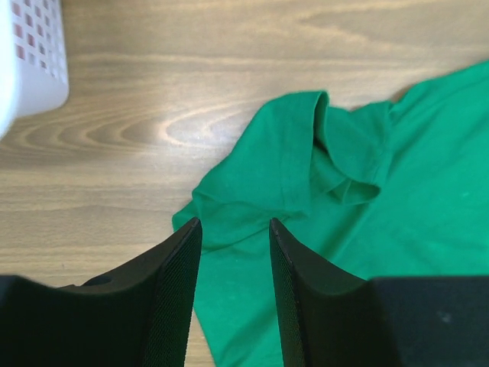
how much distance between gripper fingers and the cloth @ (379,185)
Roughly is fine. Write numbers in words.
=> twelve centimetres
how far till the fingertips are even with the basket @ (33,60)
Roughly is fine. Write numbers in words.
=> eight centimetres
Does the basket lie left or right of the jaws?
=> left
